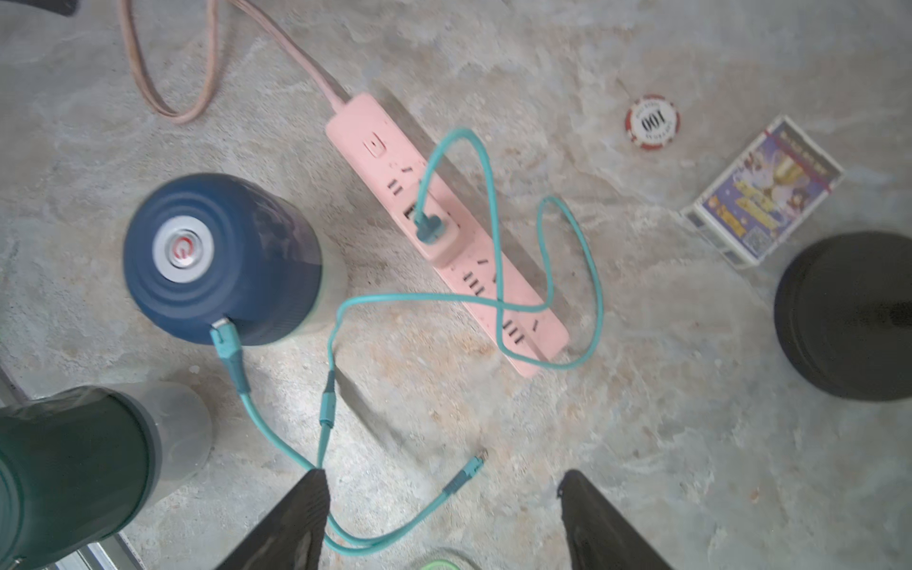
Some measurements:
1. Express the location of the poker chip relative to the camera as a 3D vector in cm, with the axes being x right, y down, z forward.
(17.0, -13.9, 25.7)
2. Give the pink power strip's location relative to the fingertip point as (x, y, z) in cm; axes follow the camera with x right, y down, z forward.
(-5.6, -16.5, 14.5)
